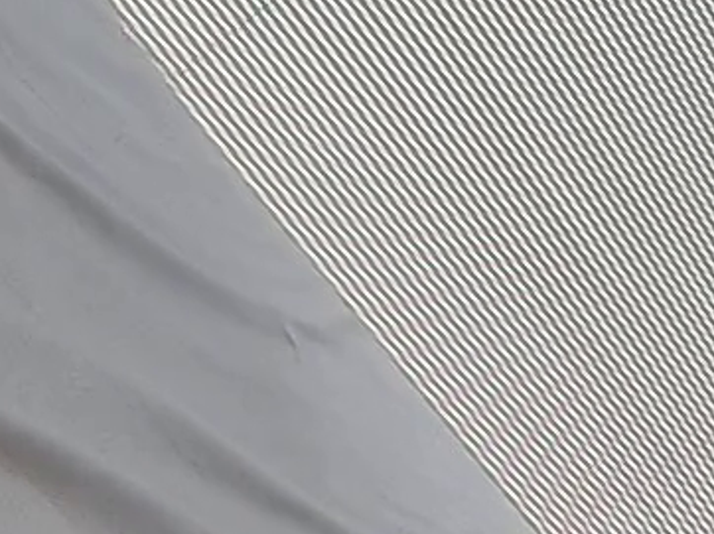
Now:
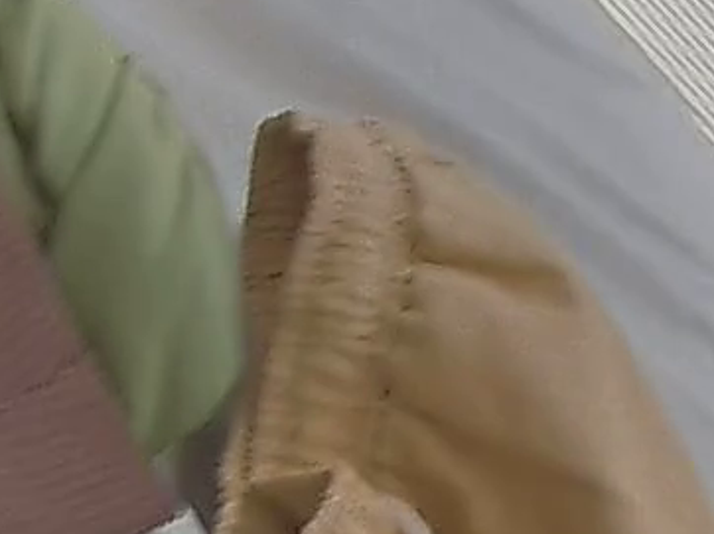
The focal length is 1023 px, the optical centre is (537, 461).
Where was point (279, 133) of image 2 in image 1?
out of view
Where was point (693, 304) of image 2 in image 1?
out of view
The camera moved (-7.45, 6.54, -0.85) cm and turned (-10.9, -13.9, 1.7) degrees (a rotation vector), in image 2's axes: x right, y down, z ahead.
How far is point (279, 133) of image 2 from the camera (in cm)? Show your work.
Same point in image 1: out of view, so can't triangulate
Estimated depth ≈ 26.6 cm
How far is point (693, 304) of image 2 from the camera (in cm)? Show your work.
Same point in image 1: out of view, so can't triangulate
Estimated depth ≈ 60.6 cm
